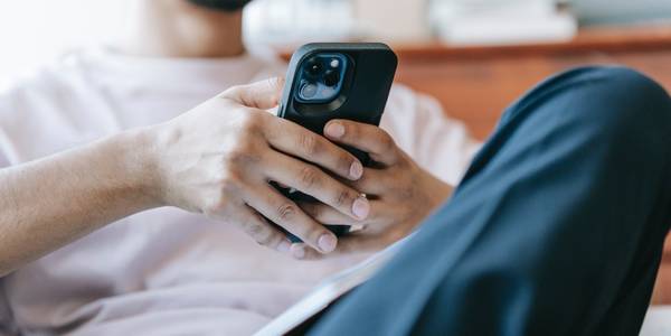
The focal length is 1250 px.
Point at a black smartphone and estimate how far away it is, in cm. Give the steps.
Pixel: (336, 92)
Opposite edges: (289, 235), (358, 43)
Span in pixels = sqrt((358 - 289)^2 + (235 - 43)^2) = 204 px
Actual span: about 14.6 cm
Depth = focal length * actual span / span in pixels = 1250 * 14.6 / 204 = 89.5 cm
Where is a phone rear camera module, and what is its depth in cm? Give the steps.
Pixel: (321, 77)
Opposite edges: (301, 102), (341, 54)
Span in pixels = sqrt((341 - 301)^2 + (102 - 54)^2) = 62 px
Actual span: about 4.4 cm
Depth = focal length * actual span / span in pixels = 1250 * 4.4 / 62 = 88.7 cm
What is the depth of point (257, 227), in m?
0.939
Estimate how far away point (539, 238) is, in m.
0.754
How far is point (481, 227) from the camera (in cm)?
76.4
